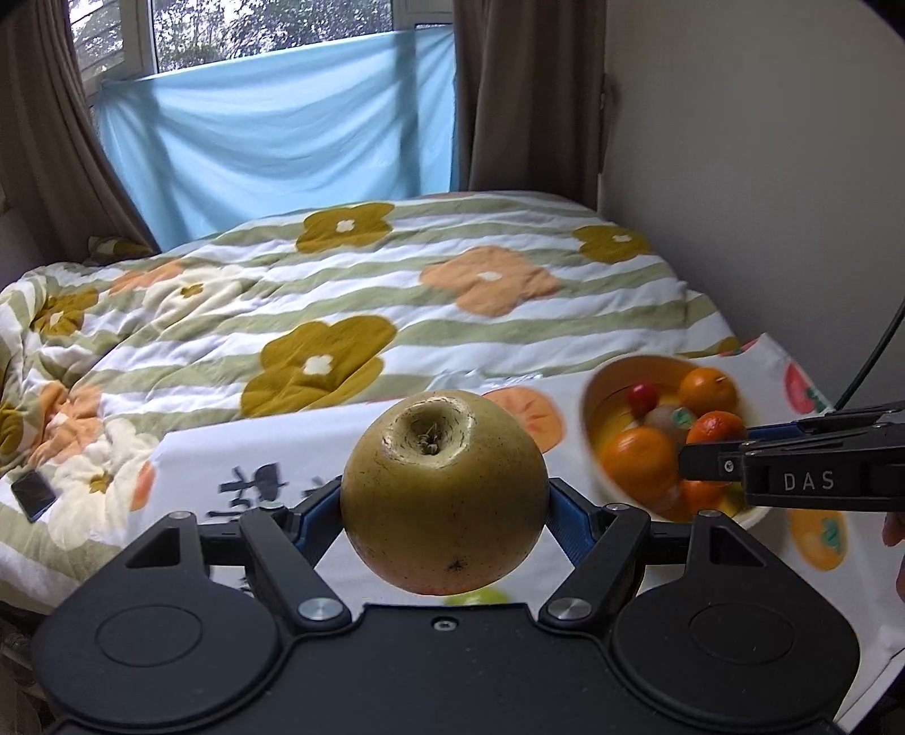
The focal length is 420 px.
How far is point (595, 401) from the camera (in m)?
0.36
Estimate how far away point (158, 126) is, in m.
1.00
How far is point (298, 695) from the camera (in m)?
0.04
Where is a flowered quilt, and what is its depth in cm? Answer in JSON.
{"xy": [362, 302], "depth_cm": 82.1}
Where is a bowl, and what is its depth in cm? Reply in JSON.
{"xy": [604, 409], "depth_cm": 36.3}
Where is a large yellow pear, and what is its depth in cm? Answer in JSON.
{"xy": [444, 496], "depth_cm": 10.9}
